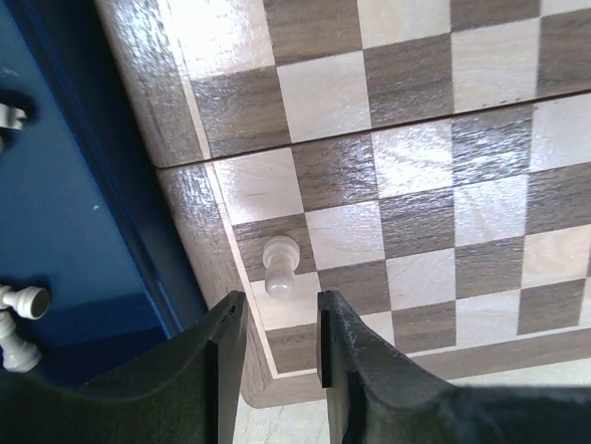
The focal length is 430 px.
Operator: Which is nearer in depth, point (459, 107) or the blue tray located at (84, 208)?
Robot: Point (459, 107)
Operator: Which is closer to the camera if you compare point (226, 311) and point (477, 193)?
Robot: Point (226, 311)
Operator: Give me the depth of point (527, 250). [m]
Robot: 0.187 m
